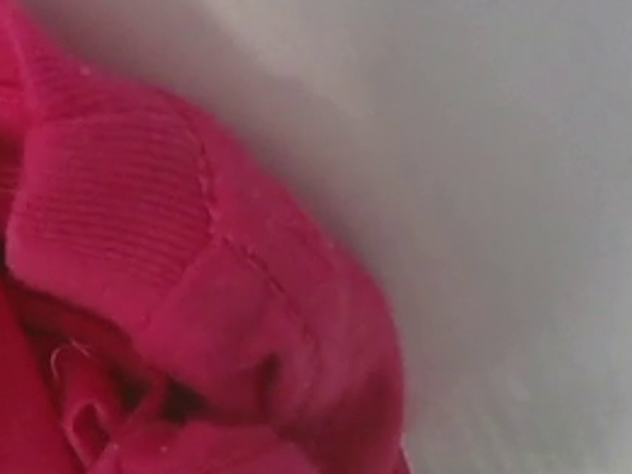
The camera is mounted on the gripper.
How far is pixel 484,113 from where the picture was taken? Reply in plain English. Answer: The range from the camera to pixel 484,113 is 9.3 centimeters.
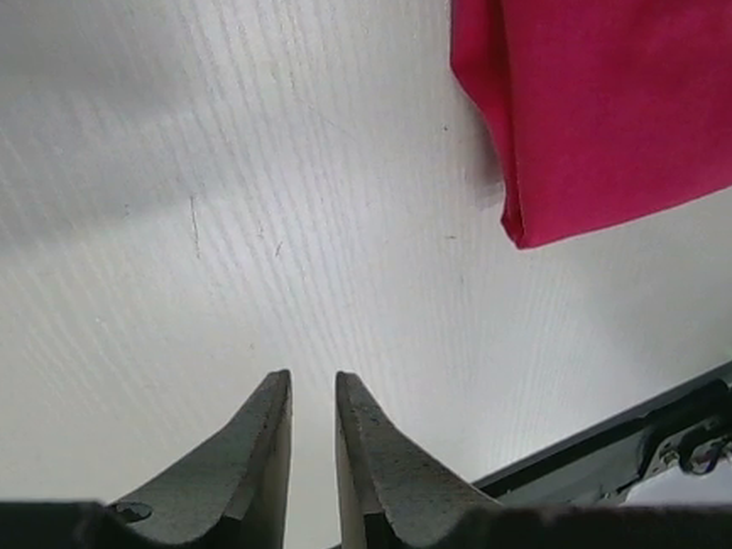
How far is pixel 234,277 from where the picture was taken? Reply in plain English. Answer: The range from the camera to pixel 234,277 is 21.7 centimeters.
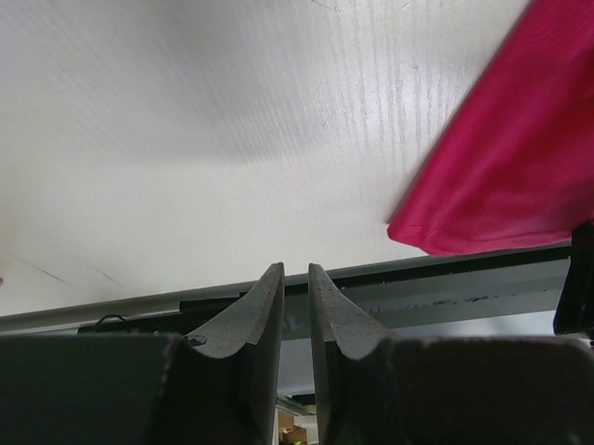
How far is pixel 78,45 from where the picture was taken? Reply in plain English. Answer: The range from the camera to pixel 78,45 is 13.4 centimeters.
